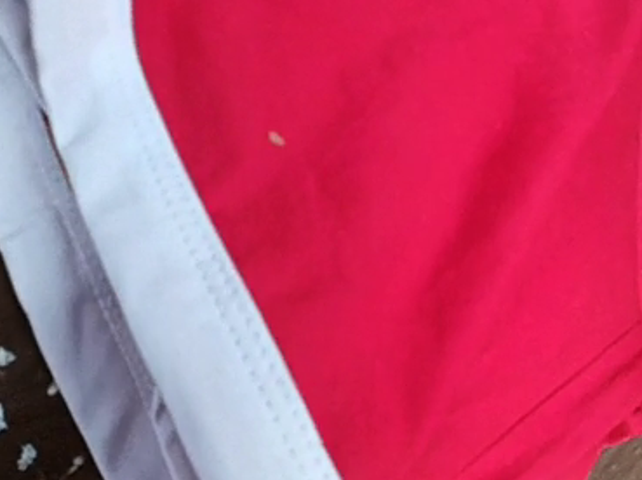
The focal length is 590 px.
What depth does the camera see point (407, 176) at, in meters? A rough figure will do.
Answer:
0.14
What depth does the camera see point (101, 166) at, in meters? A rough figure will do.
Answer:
0.10
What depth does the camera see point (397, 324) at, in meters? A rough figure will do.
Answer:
0.13
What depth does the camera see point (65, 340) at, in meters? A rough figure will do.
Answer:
0.10
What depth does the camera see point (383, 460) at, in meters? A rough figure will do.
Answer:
0.13
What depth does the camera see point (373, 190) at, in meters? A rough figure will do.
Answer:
0.13
